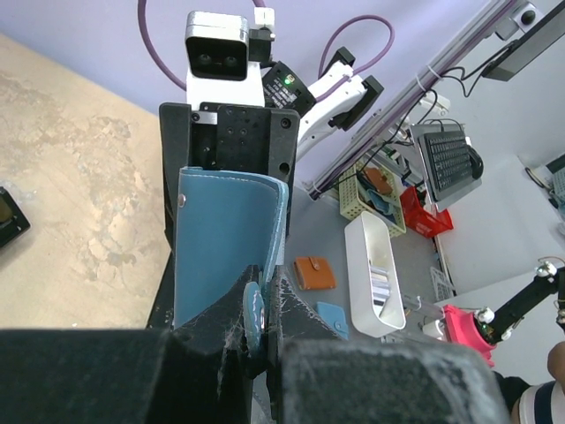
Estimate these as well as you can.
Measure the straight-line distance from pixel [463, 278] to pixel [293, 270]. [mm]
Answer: 2499 millimeters
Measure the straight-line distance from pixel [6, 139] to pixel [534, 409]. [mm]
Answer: 1396 millimeters
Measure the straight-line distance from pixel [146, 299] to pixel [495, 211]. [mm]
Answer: 2921 millimeters
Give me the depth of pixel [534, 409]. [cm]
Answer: 94.1 centimeters
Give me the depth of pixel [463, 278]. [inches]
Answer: 110.5 inches
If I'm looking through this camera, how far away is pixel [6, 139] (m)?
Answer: 0.590 meters
